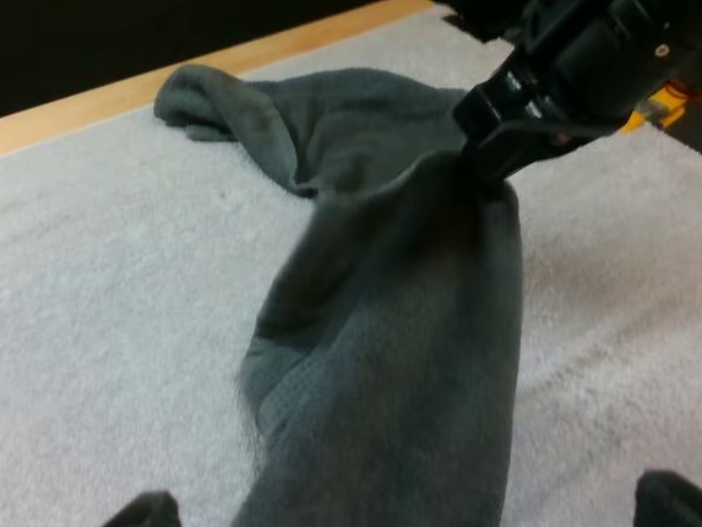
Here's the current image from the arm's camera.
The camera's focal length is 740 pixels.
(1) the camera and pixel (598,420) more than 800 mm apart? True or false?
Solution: False
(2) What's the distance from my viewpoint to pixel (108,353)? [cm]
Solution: 41.8 cm
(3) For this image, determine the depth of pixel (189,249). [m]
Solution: 0.492 m
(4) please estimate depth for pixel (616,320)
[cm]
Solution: 50.1 cm
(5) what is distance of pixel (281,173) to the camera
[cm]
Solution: 57.0 cm
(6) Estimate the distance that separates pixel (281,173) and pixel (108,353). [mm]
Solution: 208 mm
